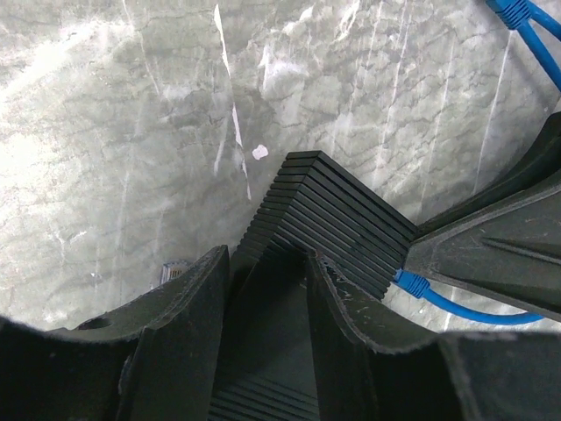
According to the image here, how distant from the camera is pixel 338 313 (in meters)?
0.083

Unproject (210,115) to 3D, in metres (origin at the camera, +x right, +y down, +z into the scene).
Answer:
(-0.029, -0.040, 0.158)

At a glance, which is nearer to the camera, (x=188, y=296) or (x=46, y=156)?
(x=188, y=296)

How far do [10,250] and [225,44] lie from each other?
0.374ft

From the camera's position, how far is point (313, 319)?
4.49 inches

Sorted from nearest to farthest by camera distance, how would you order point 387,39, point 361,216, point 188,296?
point 188,296
point 361,216
point 387,39

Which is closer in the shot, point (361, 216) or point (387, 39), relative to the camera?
point (361, 216)

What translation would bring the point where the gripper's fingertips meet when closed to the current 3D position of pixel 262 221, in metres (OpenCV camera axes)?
(-0.002, -0.014, 0.006)

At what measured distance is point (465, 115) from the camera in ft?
0.709

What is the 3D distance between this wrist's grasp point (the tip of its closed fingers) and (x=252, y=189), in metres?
0.035

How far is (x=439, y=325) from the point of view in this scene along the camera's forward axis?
0.229m

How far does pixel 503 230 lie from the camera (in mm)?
166

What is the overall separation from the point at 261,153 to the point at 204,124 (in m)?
0.028

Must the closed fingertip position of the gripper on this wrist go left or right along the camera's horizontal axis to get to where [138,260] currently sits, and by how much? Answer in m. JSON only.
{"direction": "left", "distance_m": 0.052}

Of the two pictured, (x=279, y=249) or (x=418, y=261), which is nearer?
(x=279, y=249)

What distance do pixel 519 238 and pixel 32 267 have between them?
0.199 meters

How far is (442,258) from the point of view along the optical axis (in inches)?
6.68

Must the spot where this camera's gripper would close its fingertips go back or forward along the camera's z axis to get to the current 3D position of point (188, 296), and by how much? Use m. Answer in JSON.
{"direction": "back", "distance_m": 0.057}

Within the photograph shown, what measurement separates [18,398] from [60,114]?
126mm

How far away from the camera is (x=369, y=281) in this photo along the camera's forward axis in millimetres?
165

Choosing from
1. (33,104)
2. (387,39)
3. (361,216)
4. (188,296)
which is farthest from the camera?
(387,39)

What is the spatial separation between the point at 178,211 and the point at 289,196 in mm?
47

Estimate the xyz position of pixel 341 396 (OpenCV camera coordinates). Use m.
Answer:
(0.011, 0.034, 0.068)

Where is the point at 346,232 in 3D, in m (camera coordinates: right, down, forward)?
(0.028, 0.009, 0.158)

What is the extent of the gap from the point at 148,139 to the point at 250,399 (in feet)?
0.360

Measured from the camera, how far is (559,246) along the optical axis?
0.531ft

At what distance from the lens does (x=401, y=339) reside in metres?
0.067
